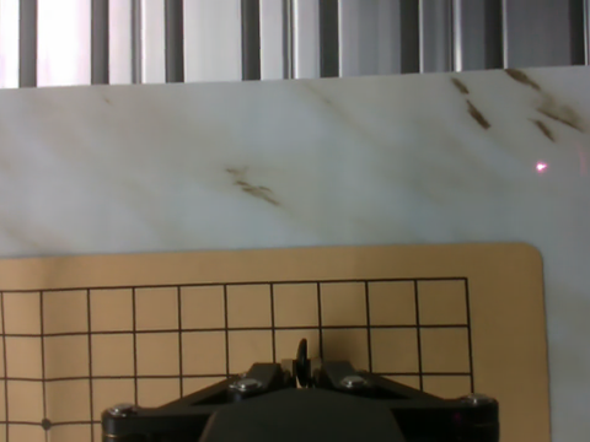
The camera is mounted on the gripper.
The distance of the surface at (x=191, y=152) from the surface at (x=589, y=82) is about 19.8 centimeters.
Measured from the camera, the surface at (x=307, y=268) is 27.6 centimeters away.
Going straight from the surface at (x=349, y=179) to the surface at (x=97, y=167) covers 13.1 centimeters.
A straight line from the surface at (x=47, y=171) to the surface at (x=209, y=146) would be 8.7 centimeters long.
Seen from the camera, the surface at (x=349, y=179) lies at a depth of 27.5 centimeters.
